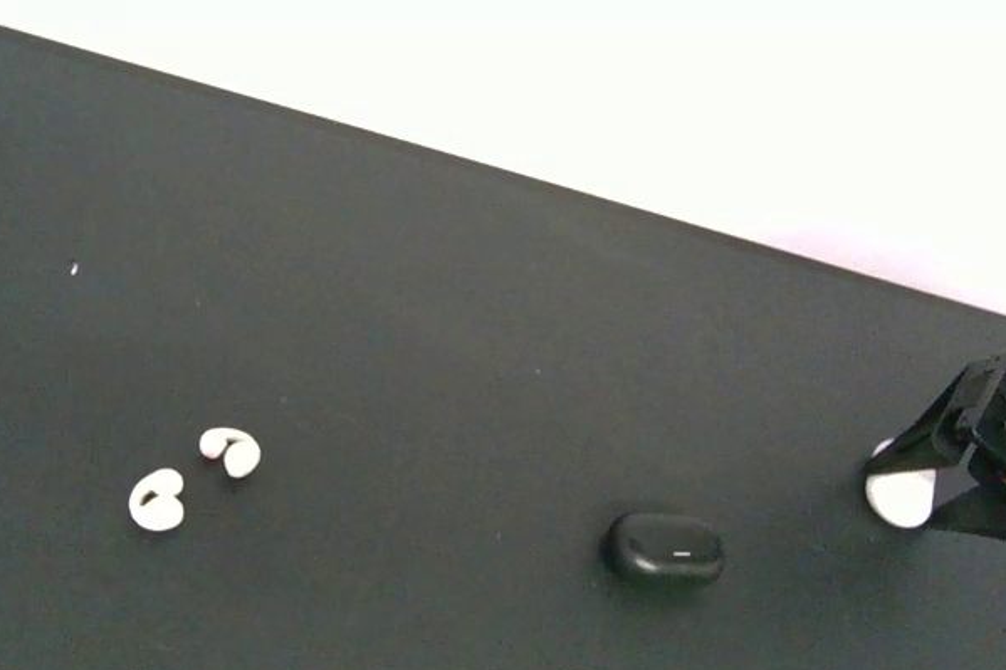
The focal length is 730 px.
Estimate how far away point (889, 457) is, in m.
0.459
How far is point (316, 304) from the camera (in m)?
0.425
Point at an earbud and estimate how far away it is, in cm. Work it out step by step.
Pixel: (224, 439)
Opposite edges: (207, 431), (254, 466)
Size in pixels = √((254 − 207)² + (466 − 431)²) = 59 px
Actual size ≈ 2.8 cm
Depth = focal length × actual size / size in pixels = 730 × 2.8 / 59 = 34.6 cm
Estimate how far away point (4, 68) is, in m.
0.467
